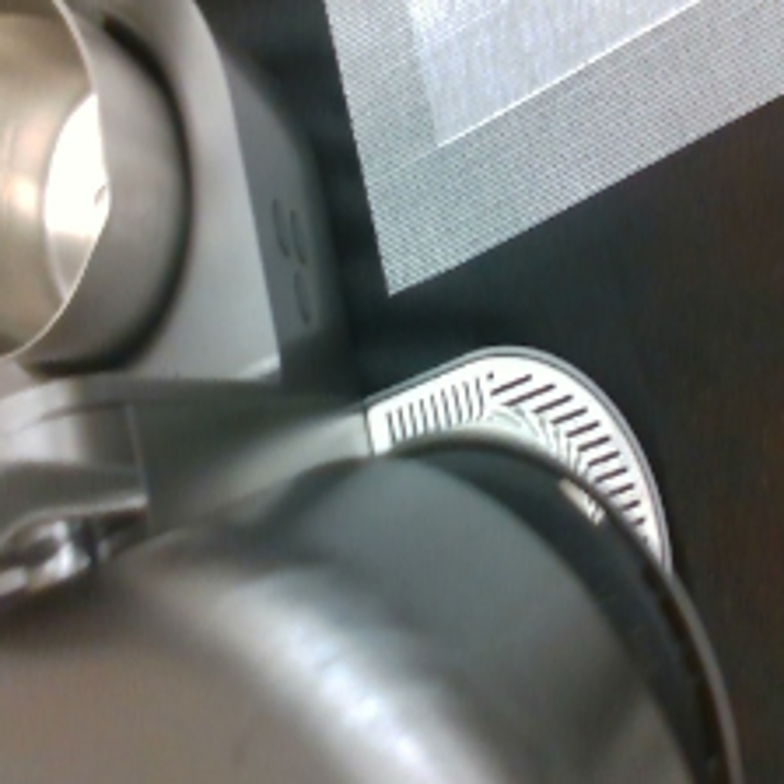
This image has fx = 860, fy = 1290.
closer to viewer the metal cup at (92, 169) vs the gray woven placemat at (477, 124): metal cup
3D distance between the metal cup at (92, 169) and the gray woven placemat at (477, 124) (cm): 18.6
